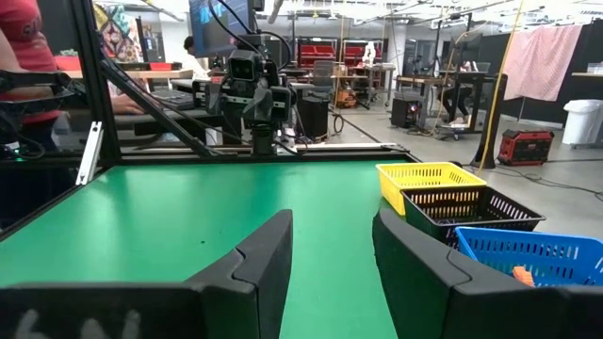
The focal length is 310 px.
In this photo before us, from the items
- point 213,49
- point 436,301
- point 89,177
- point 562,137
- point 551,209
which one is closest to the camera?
point 436,301

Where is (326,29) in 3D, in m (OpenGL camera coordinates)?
(0.402, 2.353, -5.105)

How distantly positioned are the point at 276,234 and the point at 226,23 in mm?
1349

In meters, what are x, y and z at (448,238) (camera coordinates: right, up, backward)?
(0.180, -0.084, -0.378)

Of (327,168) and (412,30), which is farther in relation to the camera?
(412,30)

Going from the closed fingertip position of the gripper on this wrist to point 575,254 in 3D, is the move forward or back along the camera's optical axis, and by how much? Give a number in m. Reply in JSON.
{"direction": "forward", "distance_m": 0.245}

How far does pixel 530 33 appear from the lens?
455.2cm

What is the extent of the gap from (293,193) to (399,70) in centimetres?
512.3

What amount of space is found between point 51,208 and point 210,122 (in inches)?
26.12

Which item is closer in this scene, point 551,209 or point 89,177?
point 89,177

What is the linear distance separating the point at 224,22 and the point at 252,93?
0.856 metres

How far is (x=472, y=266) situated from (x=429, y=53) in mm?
5598

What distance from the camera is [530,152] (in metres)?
3.522

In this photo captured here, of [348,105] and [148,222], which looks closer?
[148,222]

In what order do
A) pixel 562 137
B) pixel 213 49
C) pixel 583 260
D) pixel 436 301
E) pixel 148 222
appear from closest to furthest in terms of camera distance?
pixel 436 301 < pixel 583 260 < pixel 148 222 < pixel 213 49 < pixel 562 137

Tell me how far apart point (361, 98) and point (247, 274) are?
5653mm

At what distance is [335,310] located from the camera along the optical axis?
0.326 m

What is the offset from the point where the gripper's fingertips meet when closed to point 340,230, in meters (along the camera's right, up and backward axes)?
(0.050, -0.076, -0.382)

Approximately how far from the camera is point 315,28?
16.669 feet

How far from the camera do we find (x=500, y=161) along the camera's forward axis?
141.72 inches

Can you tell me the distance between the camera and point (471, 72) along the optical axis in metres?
4.480

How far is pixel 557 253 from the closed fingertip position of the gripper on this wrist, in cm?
39.2

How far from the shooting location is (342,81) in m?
5.261

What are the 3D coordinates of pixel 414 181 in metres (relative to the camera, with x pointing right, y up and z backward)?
(0.226, -0.021, -0.621)

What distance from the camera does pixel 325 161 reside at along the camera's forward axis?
0.835 meters

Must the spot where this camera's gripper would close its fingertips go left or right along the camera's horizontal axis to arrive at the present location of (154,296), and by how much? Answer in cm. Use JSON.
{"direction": "left", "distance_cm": 2.8}

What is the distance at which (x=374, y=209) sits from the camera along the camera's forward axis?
56.7 cm
